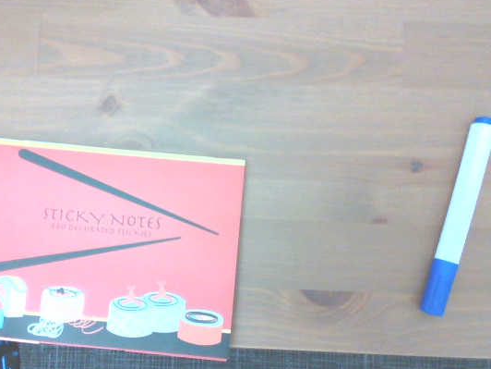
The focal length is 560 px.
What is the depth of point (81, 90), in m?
0.370
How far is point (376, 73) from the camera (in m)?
0.367
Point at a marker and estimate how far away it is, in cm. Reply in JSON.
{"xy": [469, 180], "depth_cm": 35.2}
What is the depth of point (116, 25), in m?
0.372
